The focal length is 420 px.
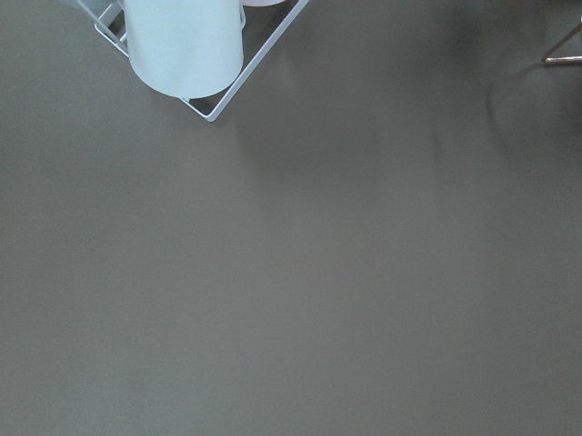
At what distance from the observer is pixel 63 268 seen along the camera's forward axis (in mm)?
379

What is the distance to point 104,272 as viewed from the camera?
14.81 inches

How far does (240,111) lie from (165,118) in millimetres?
68

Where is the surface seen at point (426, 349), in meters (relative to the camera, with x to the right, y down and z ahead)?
(0.114, 0.108, 0.356)

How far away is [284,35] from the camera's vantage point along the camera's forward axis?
1.214 ft

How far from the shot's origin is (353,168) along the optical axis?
36.3 cm

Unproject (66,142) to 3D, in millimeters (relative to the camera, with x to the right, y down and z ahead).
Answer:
(-203, -71, 381)

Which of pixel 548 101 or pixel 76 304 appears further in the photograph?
pixel 76 304

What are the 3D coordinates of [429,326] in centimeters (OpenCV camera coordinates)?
(11.6, 8.9, 35.6)

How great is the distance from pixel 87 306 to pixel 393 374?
0.273 m

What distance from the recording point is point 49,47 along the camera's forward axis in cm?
38.5

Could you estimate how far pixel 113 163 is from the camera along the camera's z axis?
1.239 ft

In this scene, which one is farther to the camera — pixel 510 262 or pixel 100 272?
pixel 100 272

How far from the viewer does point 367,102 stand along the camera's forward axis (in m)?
0.364

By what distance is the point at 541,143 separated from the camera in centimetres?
35.4

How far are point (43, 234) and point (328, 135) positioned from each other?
271 millimetres

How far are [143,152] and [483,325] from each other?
1.077 ft

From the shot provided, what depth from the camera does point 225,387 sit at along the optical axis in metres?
0.366

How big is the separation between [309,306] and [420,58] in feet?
0.764

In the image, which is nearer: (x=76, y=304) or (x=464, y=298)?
(x=464, y=298)

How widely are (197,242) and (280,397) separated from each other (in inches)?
5.98
